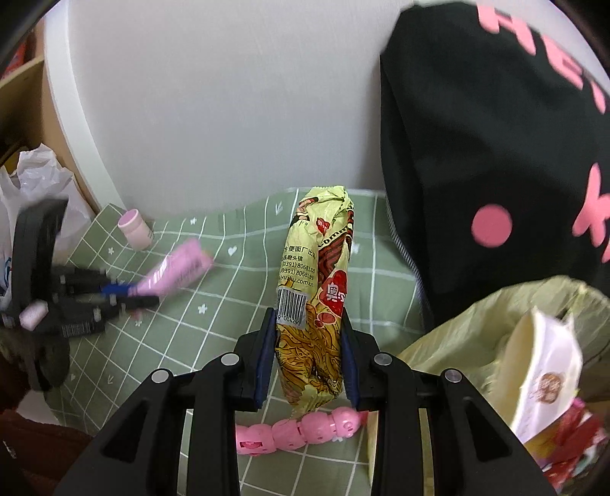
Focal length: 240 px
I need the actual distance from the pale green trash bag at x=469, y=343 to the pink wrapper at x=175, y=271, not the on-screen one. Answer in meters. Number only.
0.26

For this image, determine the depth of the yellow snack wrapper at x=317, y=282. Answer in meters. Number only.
0.11

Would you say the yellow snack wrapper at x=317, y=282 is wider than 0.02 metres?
yes

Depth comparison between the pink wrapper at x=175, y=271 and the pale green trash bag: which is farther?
pink wrapper

